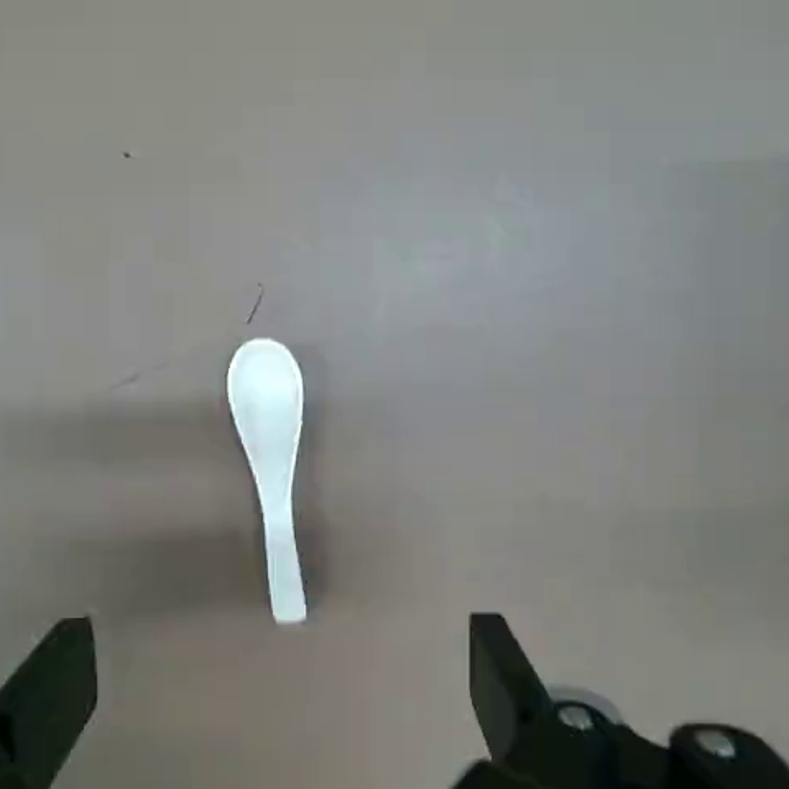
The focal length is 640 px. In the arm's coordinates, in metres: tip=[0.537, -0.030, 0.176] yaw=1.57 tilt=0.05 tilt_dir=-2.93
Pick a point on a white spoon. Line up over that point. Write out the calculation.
White spoon: pixel (263, 382)
Where the gripper would land: (310, 485)
Error right in the image ≈ -0.021 m
Error up in the image ≈ 0.052 m
Image right, in the arm's axes = (cos(yaw), sin(yaw)) = (cos(1.57), sin(1.57)) = (0.001, 1.000)
Image up, in the arm's axes = (-sin(yaw), cos(yaw)) = (-1.000, 0.001)
Move = error right × image right + error up × image up = -0.021 × (0.001, 1.000) + 0.052 × (-1.000, 0.001) = (-0.052, -0.021) m
Goal = tip + move = (0.537, -0.030) + (-0.052, -0.021) = (0.485, -0.051) m
Distance to move = √((-0.052)² + (-0.021)²) = 0.056 m
Lined up to begin with (within 0.02 m)? 0.056 ≥ 0.02, so no
